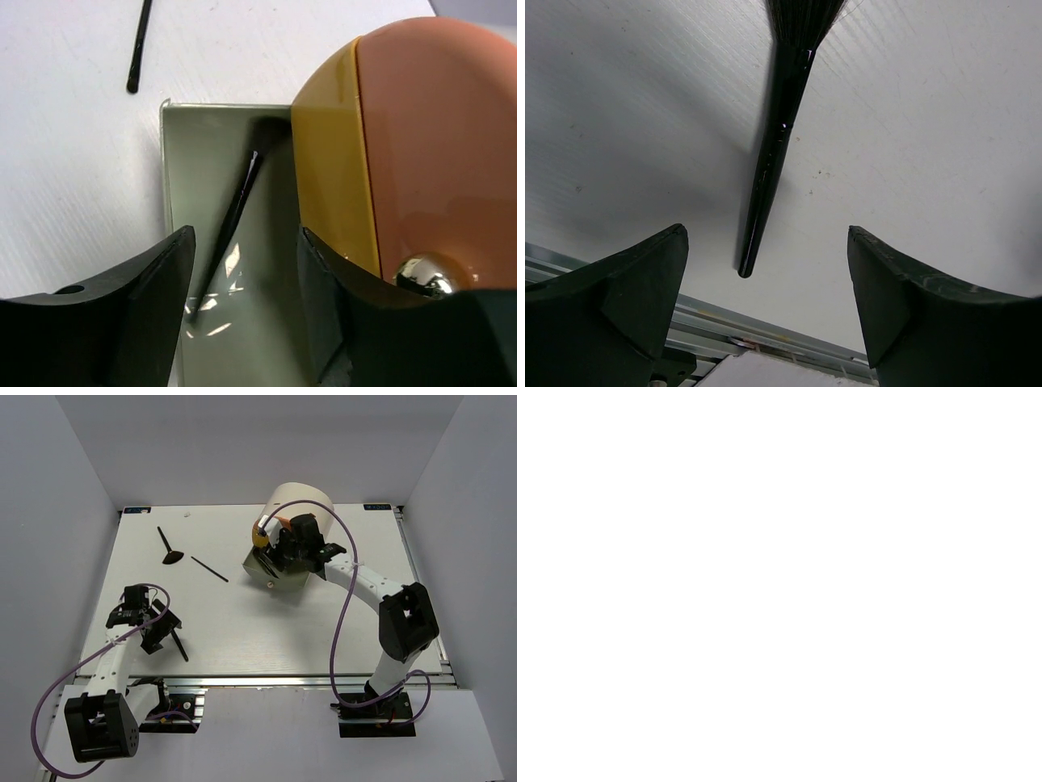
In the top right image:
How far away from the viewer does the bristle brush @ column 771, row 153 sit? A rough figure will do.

It's roughly 172 mm from the lens.

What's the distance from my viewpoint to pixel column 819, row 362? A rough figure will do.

Depth: 355 mm.

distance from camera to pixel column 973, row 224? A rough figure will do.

Looks like 274 mm.

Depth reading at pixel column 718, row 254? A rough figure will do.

It's roughly 216 mm from the lens.

